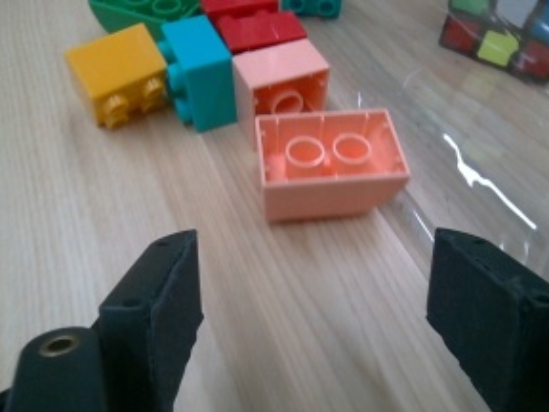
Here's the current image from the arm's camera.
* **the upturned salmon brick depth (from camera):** 0.14 m
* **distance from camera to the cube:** 0.19 m
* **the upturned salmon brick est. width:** 0.05 m
